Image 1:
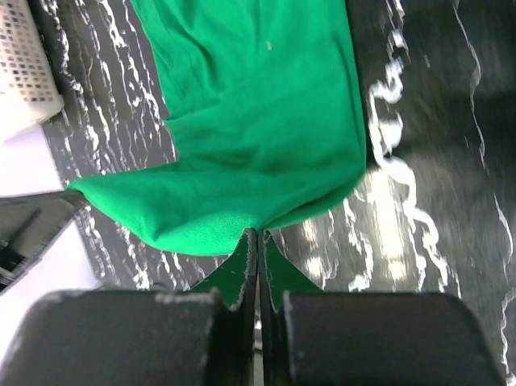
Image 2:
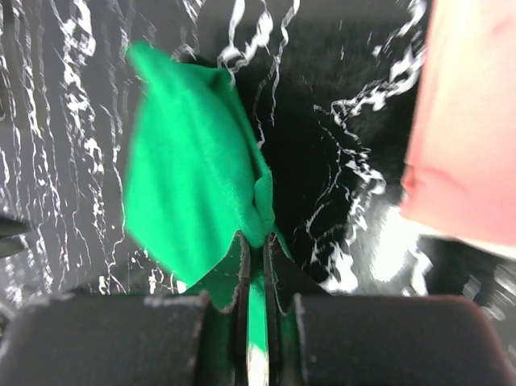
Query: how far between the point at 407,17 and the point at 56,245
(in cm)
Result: 53.1 cm
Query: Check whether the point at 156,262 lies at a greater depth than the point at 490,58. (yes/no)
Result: yes
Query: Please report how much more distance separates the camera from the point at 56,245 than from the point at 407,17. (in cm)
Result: 29.5 cm
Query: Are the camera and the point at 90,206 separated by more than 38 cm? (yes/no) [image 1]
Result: yes
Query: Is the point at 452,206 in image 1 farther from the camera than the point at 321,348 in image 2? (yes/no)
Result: yes
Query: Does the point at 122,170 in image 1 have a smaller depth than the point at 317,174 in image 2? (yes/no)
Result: no
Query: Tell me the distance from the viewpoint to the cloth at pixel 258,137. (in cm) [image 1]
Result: 27.2 cm
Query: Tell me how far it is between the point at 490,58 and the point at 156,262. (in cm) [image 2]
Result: 34.5 cm
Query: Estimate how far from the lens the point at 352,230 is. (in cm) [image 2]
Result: 23.4 cm
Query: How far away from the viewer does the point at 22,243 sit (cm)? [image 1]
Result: 25.3 cm
